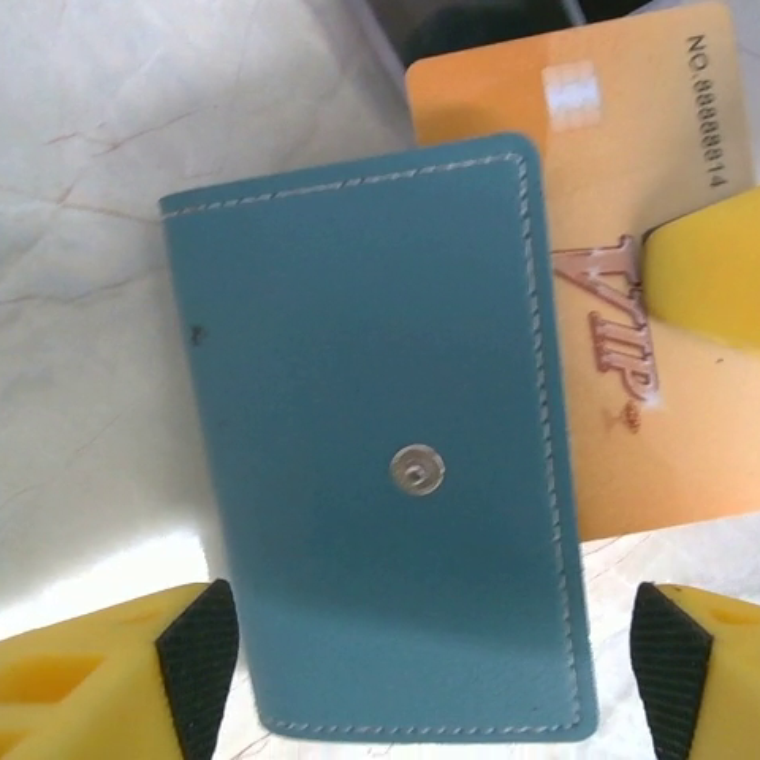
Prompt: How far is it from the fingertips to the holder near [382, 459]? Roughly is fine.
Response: 25 millimetres.

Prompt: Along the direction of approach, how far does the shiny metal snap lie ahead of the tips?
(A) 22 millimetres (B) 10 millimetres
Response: (B) 10 millimetres

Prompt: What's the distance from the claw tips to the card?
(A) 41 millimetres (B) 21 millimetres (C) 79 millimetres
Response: (C) 79 millimetres

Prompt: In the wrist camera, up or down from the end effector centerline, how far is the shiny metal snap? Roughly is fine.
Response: Up: 19 millimetres.

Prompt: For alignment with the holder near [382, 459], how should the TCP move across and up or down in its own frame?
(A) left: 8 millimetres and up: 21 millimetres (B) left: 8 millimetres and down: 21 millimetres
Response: (A) left: 8 millimetres and up: 21 millimetres

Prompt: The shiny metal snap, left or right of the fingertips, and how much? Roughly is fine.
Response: Left: 3 millimetres.

